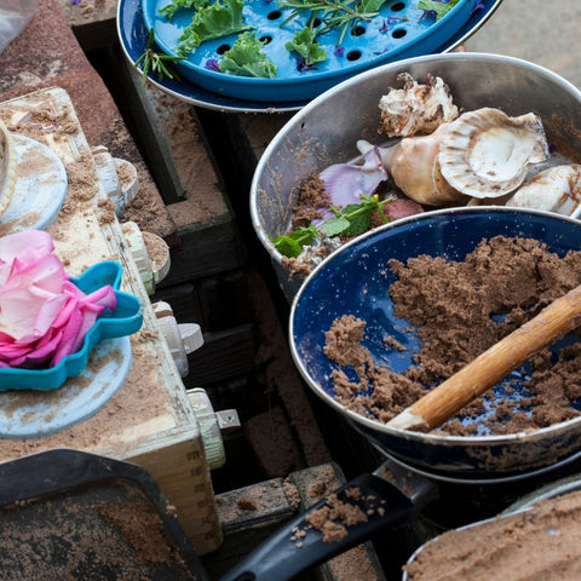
The segment joining the leafy greens near x=247, y=58 and the herb sprig near x=333, y=225 has a length of 8.1 in.
Pixel x=265, y=306 and pixel x=552, y=374 sit about 19.8 in from each other.
The straight-line distance between pixel x=523, y=235 and pixel x=320, y=243 is 6.6 in.
The distance from the camera to the herb sprig near x=333, y=225 is 45.1 in.
The leafy greens near x=247, y=58 is at a depth of 49.5 in.
